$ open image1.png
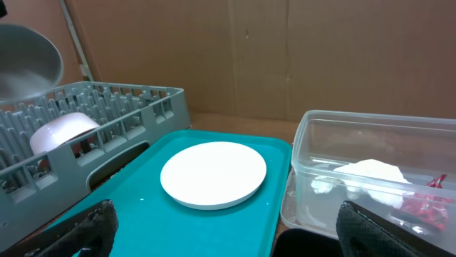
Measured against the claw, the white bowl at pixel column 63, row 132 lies left.
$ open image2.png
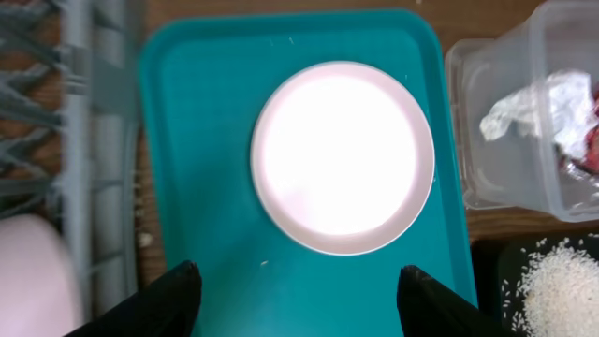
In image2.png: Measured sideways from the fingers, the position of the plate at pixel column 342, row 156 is 1.7 in right.
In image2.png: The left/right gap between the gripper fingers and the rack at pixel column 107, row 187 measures 5.5 in left.
